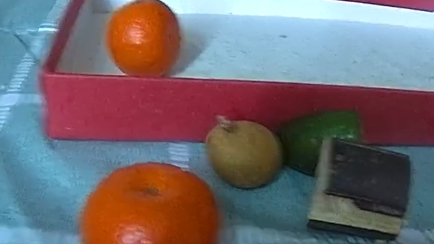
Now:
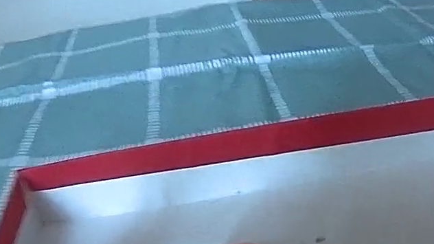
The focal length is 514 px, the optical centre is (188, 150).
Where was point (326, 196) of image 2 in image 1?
[289, 23]
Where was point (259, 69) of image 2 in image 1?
out of view
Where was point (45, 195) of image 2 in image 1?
out of view
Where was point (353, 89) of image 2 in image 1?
out of view
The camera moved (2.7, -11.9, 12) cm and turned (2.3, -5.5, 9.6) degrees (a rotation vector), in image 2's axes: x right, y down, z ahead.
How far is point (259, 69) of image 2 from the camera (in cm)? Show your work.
Match in image 1: out of view, so can't triangulate
Estimated depth ≈ 40.6 cm
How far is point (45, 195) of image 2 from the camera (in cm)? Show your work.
Match in image 1: out of view, so can't triangulate
Estimated depth ≈ 25.8 cm
